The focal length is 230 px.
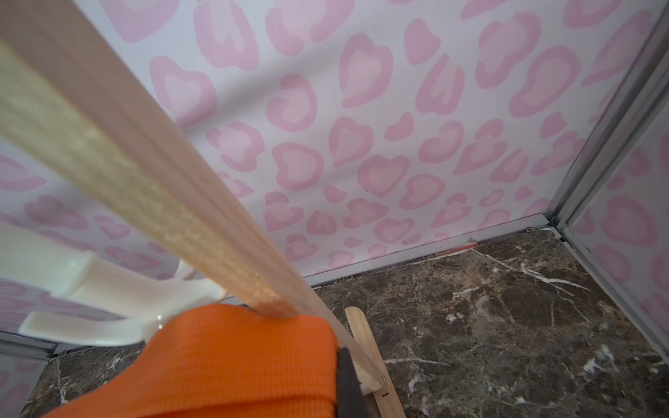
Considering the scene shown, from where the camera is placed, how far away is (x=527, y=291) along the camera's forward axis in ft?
1.189

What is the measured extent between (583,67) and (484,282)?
291 millimetres

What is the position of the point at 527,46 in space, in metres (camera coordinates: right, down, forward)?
(0.200, -0.156, 0.239)

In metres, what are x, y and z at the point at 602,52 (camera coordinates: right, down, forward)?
(0.291, -0.158, 0.251)

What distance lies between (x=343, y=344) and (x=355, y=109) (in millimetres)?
220

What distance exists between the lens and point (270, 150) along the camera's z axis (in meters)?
0.290

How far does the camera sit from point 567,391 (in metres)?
0.290

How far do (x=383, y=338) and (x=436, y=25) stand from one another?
1.283 feet

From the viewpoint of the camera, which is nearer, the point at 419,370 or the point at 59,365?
the point at 419,370

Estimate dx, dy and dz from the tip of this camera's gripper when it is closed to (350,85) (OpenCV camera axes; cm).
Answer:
(1.4, -17.3, 15.3)

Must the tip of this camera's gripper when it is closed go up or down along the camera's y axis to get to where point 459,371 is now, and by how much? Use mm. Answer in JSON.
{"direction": "down", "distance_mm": 162}

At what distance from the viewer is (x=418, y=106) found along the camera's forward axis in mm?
271

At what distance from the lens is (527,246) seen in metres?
0.400

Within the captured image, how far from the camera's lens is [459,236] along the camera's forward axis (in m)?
0.449

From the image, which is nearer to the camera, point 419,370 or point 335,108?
point 335,108

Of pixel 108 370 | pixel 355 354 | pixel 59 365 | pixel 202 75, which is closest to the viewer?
pixel 355 354

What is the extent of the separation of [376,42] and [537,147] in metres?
0.280

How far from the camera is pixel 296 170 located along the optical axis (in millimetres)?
315

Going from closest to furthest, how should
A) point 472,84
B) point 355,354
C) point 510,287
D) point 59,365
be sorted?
point 355,354 < point 472,84 < point 510,287 < point 59,365

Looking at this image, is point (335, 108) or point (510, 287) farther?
point (510, 287)

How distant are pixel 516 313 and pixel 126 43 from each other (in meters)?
0.555

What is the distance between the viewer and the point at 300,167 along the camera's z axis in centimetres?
31.2

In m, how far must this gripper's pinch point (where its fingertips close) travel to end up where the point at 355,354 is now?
0.121

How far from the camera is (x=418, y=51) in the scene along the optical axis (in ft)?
0.761

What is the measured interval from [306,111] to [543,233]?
1.453 feet

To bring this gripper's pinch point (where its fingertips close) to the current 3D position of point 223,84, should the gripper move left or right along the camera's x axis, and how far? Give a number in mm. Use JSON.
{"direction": "left", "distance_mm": 114}

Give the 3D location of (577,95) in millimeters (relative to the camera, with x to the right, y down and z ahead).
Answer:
(297, -129, 283)
